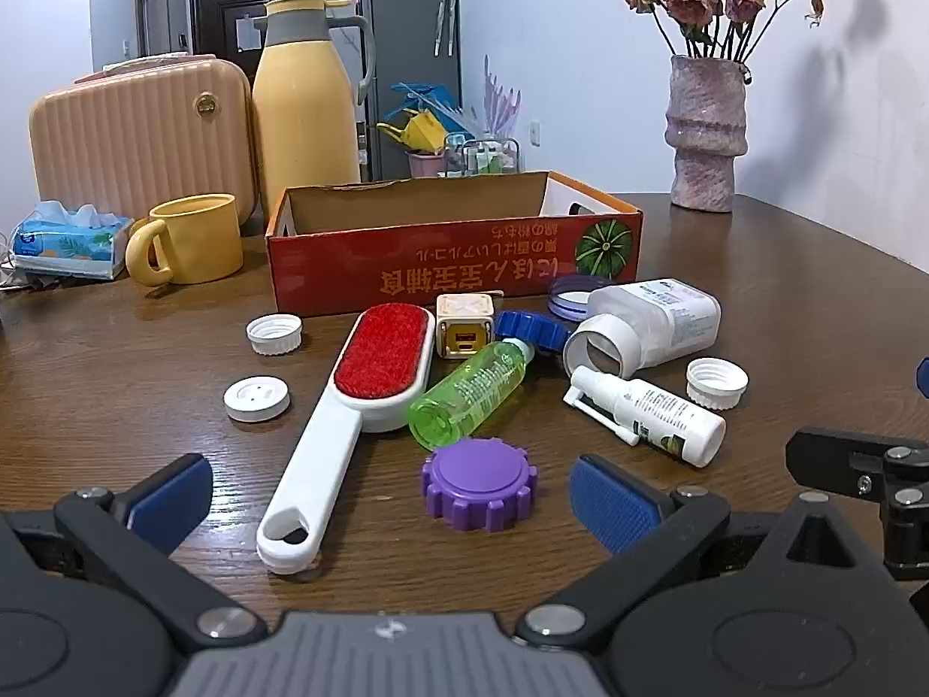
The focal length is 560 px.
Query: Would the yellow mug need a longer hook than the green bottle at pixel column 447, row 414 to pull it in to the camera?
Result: yes
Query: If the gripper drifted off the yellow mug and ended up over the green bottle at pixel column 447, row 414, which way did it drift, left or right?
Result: right
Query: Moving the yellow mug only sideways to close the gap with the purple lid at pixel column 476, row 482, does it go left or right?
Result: right
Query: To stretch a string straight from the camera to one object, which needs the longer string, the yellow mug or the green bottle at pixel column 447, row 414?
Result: the yellow mug
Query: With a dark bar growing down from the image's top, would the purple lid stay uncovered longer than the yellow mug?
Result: yes
